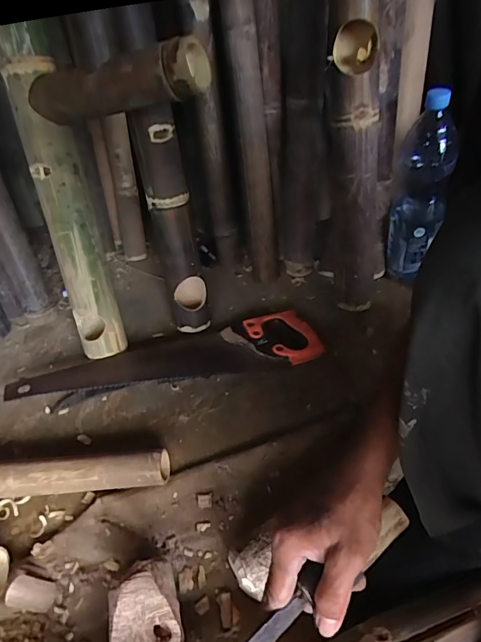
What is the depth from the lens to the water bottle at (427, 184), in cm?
72.1
